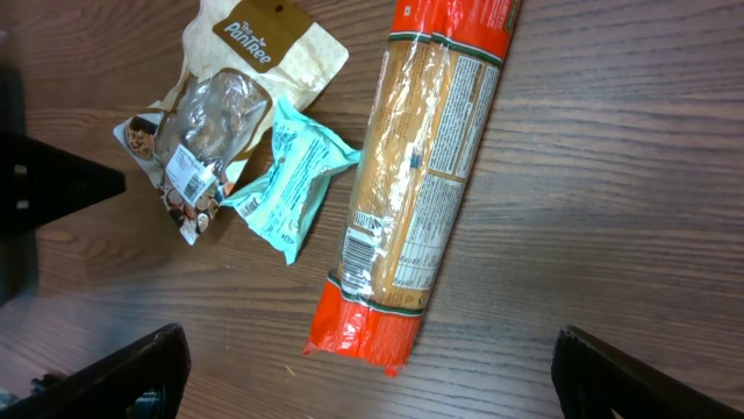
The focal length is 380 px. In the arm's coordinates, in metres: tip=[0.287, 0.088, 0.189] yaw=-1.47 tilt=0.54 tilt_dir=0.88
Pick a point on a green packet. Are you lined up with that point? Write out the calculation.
Green packet: pixel (277, 203)
Where the gripper would land: (475, 243)
Offset right in the image: about -0.156 m
Offset up in the image: about 0.028 m
Image right, in the arm's axes = (cos(yaw), sin(yaw)) = (cos(-1.47), sin(-1.47)) = (0.101, -0.995)
Image up, in the arm's axes = (-sin(yaw), cos(yaw)) = (0.995, 0.101)
Move = offset right * image right + offset up * image up = -0.156 * (0.101, -0.995) + 0.028 * (0.995, 0.101) = (0.012, 0.158) m
Goal = tip + move = (0.287, 0.088) + (0.012, 0.158) = (0.299, 0.246) m
Distance to move = sqrt(0.012^2 + 0.158^2) = 0.158 m
Lined up (within 0.02 m)? 0.158 >= 0.02, so no
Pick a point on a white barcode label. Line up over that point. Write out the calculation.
White barcode label: pixel (192, 178)
Where the gripper would land: (475, 243)
Offset right in the image: about -0.255 m
Offset up in the image: about 0.049 m
Image right, in the arm's axes = (cos(yaw), sin(yaw)) = (cos(-1.47), sin(-1.47)) = (0.101, -0.995)
Image up, in the arm's axes = (-sin(yaw), cos(yaw)) = (0.995, 0.101)
Move = offset right * image right + offset up * image up = -0.255 * (0.101, -0.995) + 0.049 * (0.995, 0.101) = (0.023, 0.259) m
Goal = tip + move = (0.287, 0.088) + (0.023, 0.259) = (0.310, 0.347) m
Distance to move = sqrt(0.023^2 + 0.259^2) = 0.260 m
Lined up already (within 0.02 m)? 0.260 >= 0.02, so no
